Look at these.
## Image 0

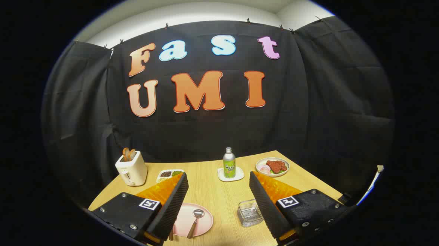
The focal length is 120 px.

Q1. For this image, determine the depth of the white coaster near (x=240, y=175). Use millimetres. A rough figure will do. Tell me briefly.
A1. 586 mm from the camera.

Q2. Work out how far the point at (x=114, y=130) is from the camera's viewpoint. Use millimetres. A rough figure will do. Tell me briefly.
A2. 794 mm.

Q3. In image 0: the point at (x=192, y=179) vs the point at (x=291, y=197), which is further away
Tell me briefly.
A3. Looks like the point at (x=192, y=179).

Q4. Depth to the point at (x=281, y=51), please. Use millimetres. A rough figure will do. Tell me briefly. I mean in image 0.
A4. Maybe 795 mm.

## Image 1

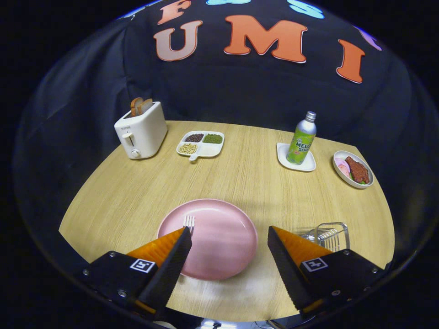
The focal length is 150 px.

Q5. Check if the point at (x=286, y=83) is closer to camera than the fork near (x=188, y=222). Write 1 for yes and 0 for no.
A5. 0

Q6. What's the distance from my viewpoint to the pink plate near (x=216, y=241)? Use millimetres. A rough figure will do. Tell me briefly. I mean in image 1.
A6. Estimated at 268 mm.

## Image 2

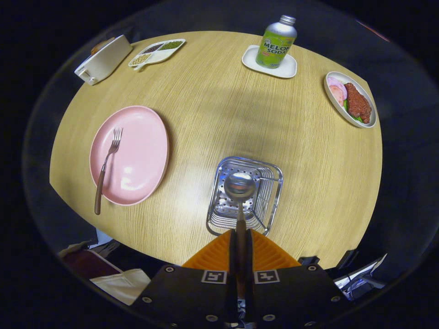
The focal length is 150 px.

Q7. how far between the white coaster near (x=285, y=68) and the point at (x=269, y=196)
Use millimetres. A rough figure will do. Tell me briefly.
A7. Just about 343 mm.

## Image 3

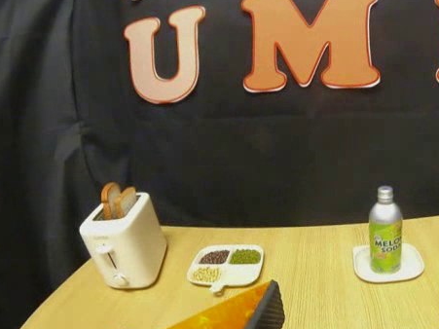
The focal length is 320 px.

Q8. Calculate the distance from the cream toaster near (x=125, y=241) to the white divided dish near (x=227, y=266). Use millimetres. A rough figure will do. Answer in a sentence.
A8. They're about 220 mm apart.

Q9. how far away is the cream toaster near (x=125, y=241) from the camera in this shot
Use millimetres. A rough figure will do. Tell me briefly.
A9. About 592 mm from the camera.

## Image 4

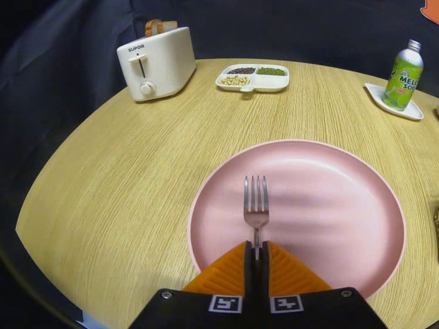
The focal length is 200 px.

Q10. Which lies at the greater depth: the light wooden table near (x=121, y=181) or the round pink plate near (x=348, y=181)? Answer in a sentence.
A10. The light wooden table lies farther out.

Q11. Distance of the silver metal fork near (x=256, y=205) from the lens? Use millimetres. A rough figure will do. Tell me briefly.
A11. Approximately 178 mm.

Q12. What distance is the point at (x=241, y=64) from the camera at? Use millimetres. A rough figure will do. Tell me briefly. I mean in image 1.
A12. Somewhere near 511 mm.

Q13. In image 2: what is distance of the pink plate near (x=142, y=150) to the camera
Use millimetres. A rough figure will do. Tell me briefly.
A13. Approximately 261 mm.

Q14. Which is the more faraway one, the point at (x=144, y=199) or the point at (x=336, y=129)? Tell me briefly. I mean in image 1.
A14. The point at (x=336, y=129), by depth.

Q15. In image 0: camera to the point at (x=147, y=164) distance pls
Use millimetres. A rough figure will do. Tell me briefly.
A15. Estimated at 734 mm.

